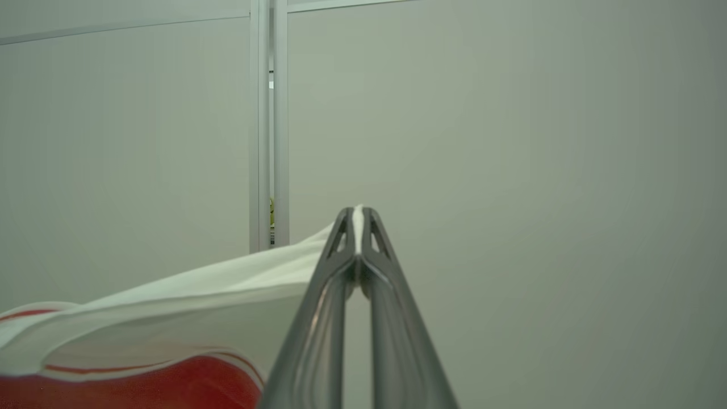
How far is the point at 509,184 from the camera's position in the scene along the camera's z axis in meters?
0.52

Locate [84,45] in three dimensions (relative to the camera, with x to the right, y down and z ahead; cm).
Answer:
(-64.9, -36.5, 61.3)

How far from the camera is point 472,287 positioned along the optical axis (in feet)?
1.69

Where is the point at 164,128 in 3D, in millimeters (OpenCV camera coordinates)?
(-413, -152, 574)

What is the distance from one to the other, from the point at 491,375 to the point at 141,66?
3.085ft

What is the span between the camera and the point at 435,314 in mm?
515

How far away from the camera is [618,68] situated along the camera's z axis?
19.97 inches

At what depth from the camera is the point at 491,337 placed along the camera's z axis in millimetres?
512

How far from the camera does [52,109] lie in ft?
1.95

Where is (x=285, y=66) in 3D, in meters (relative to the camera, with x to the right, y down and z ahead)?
(-0.145, -0.254, 0.522)

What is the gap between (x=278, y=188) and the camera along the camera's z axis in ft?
1.73

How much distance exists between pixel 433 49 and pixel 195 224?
589 millimetres

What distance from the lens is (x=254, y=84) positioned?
1.751 ft

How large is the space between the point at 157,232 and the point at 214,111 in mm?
274

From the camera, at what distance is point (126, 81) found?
0.58 m

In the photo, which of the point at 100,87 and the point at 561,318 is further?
the point at 100,87

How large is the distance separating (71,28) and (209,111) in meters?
0.44

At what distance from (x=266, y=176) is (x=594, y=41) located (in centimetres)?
69.0

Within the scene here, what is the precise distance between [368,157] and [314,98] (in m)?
0.15
